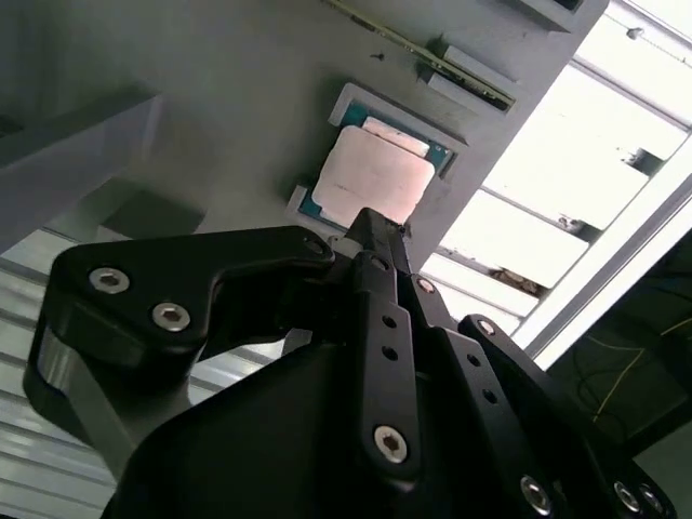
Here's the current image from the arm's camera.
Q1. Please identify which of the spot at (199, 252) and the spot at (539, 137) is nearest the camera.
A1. spot at (199, 252)

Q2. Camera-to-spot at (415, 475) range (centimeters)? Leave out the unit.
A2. 6.1

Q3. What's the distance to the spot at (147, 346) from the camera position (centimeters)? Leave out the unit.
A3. 6.6

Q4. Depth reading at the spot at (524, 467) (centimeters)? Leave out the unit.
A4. 7.0

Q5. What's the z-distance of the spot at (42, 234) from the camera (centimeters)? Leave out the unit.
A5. 22.6

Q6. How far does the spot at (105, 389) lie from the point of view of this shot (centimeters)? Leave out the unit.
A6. 6.7

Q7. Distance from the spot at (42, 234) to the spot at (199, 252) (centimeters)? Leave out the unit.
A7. 18.8

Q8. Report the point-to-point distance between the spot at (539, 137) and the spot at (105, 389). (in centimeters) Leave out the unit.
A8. 18.9

